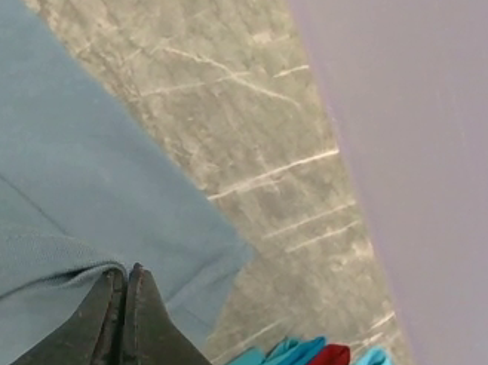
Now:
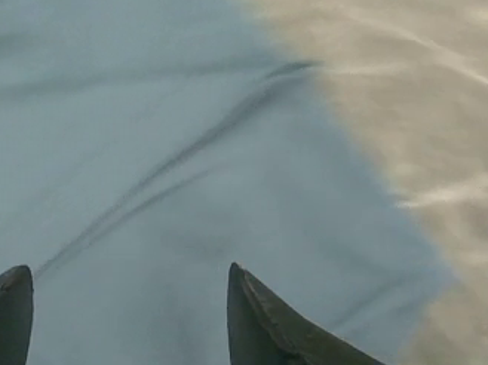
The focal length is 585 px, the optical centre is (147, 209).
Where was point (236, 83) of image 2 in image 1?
[61, 109]
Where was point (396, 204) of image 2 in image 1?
[204, 197]
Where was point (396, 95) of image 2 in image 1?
[195, 108]
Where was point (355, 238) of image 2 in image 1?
[172, 229]
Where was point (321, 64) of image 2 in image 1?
[131, 87]
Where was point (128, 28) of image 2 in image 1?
out of view
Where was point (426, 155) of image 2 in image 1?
[223, 154]
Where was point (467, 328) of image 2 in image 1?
[269, 290]
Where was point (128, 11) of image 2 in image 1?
out of view
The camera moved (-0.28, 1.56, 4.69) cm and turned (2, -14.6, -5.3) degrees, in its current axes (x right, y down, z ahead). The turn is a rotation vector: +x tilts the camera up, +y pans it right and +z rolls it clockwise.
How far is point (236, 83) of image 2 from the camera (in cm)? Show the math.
In image 1: (61, 109)
Lens distortion: small
With the camera's turn undone = (61, 109) rotated by (-2, 14.6, 5.3) degrees = (219, 130)
Shift in y = 130 - 83 = 47 px
Pixels from centre = 130 - 209 = -79 px
Depth = (focal length * move down - pixels from centre * move ahead) / shift = (585 * 1.56 - (-79) * 4.69) / 47 = (912.6 - (-370.51)) / 47 = 1283.11 / 47 = 27.3 cm
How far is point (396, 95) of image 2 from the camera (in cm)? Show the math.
In image 1: (195, 108)
Lens distortion: small
With the camera's turn undone = (195, 108) rotated by (-2, 14.6, 5.3) degrees = (360, 136)
Shift in y = 136 - 95 = 41 px
Pixels from centre = 136 - 209 = -73 px
Depth = (focal length * move down - pixels from centre * move ahead) / shift = (585 * 1.56 - (-73) * 4.69) / 41 = (912.6 - (-342.37)) / 41 = 1254.97 / 41 = 30.6 cm
